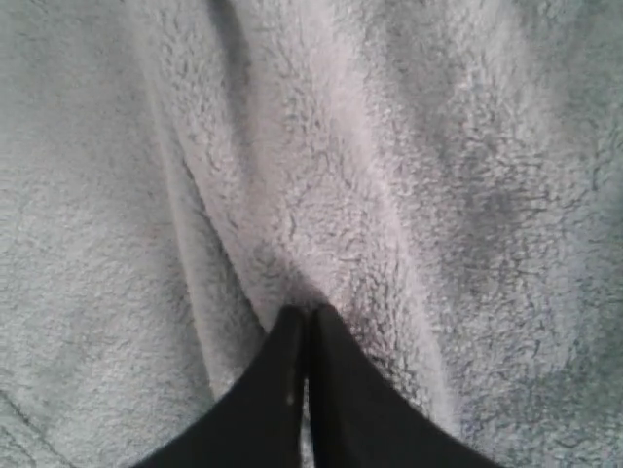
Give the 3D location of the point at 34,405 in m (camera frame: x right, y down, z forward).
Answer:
(-0.087, 0.060, 0.153)

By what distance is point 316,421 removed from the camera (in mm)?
96

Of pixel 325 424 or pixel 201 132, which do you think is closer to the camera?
pixel 325 424

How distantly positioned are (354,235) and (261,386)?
1.93 inches

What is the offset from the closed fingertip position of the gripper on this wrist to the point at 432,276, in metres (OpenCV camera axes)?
(0.032, -0.016, 0.001)

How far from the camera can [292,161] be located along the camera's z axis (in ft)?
0.392

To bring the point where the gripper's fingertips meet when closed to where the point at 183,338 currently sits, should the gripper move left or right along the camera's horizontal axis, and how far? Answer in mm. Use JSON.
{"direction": "left", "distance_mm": 36}

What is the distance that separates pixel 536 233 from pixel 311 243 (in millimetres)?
55

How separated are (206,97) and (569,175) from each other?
0.091 meters

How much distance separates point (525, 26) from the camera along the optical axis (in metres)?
0.119

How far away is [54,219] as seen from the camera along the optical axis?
0.147 m

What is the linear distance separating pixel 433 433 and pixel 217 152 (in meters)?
0.082

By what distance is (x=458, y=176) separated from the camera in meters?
0.121

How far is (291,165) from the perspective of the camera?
0.120 meters

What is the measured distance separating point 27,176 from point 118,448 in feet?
0.285

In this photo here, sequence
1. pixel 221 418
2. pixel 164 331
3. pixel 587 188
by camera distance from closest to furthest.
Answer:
pixel 221 418 → pixel 587 188 → pixel 164 331

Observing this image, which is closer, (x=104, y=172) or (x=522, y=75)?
(x=522, y=75)

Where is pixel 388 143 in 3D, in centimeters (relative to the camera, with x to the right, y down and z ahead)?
(2.0, -1.8, 12.3)

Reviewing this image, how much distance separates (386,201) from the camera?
0.122 metres

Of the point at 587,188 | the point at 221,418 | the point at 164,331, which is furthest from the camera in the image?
the point at 164,331

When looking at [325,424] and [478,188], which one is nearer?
[325,424]

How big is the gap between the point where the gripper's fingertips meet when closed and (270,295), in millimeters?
15

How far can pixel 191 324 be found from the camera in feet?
0.458

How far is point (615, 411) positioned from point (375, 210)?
74mm

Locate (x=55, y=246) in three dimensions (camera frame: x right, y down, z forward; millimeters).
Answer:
(-77, 10, 147)

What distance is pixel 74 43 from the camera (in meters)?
0.144

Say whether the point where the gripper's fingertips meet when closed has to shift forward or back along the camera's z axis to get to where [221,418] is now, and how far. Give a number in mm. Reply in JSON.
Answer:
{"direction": "back", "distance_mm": 50}
